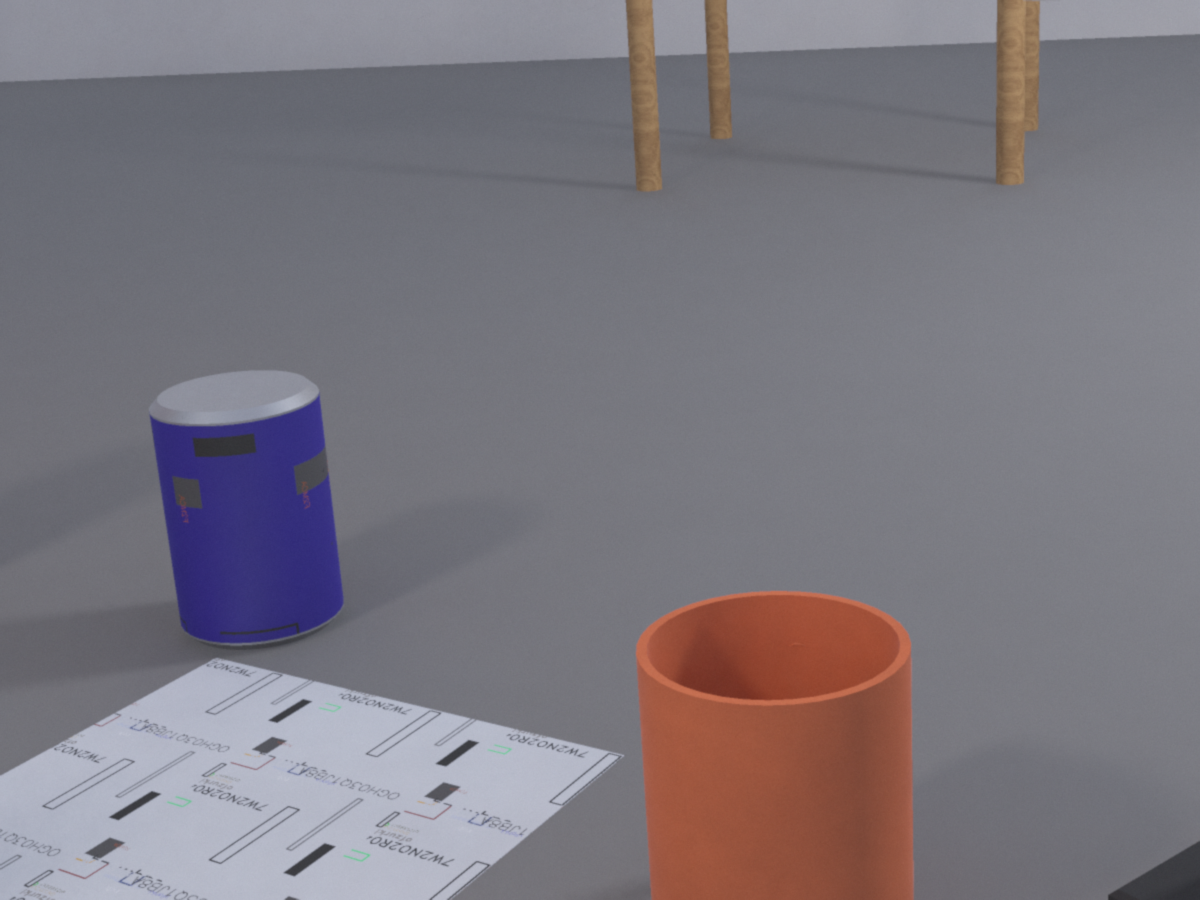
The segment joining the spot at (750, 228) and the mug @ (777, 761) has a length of 1206 mm.
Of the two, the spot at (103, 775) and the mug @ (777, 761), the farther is the spot at (103, 775).
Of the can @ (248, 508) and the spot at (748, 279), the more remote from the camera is the spot at (748, 279).
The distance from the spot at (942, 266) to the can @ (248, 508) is 819 mm.
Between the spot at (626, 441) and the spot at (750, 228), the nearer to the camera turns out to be the spot at (626, 441).
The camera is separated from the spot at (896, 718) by 474 mm.
